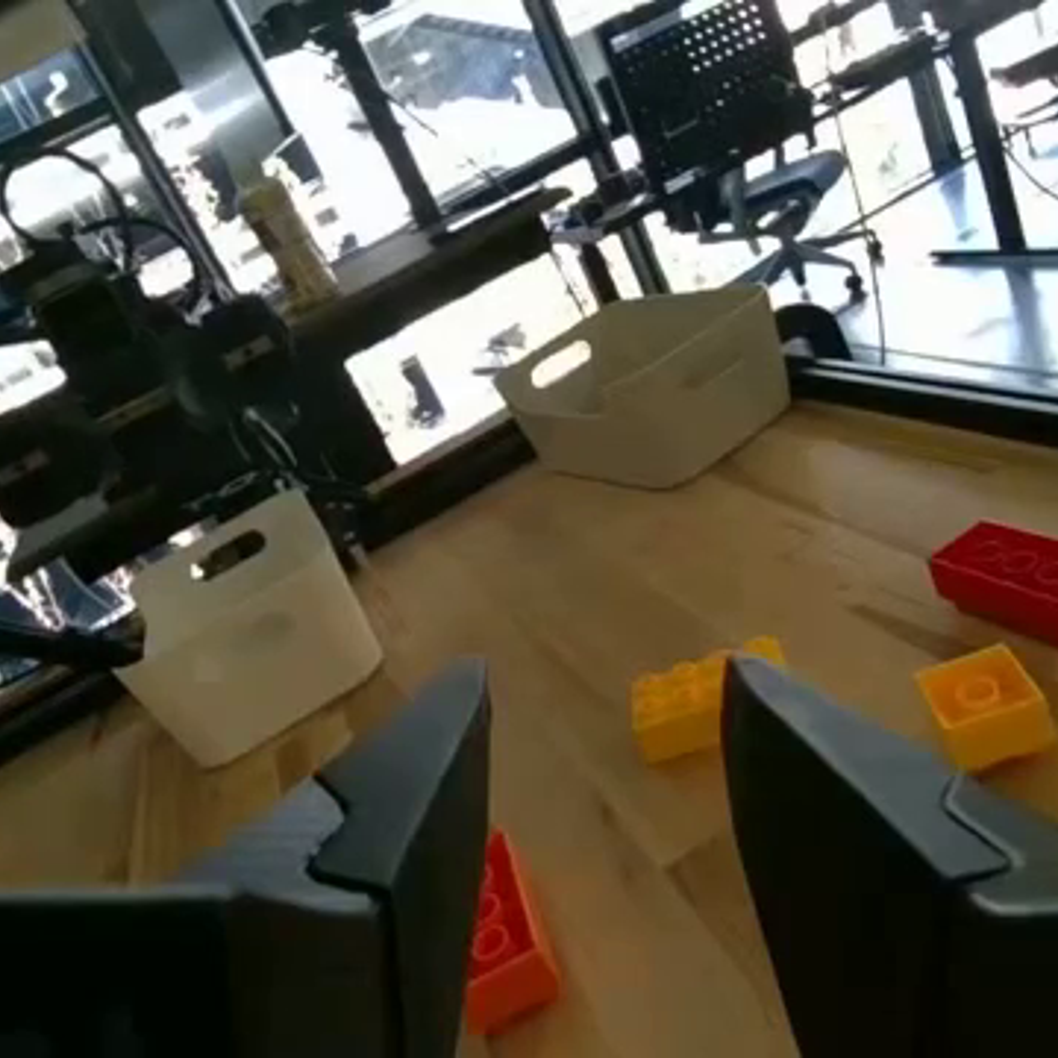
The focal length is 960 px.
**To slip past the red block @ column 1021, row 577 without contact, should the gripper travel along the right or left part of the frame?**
left

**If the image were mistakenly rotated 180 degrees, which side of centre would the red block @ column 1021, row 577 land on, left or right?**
left

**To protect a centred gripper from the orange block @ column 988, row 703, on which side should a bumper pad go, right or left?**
right

